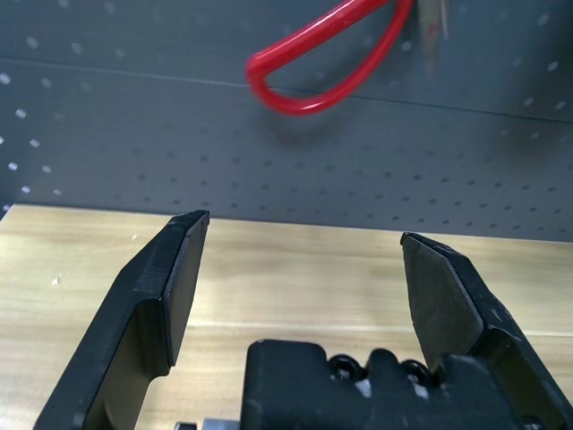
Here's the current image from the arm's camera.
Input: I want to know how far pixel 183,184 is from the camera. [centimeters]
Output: 27.5 centimeters
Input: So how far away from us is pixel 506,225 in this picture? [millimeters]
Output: 329 millimeters
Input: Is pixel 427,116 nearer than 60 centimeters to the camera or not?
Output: Yep
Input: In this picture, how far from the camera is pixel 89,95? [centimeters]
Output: 21.9 centimeters
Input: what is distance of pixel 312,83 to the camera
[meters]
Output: 0.222 meters
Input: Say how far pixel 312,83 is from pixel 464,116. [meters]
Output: 0.113 meters
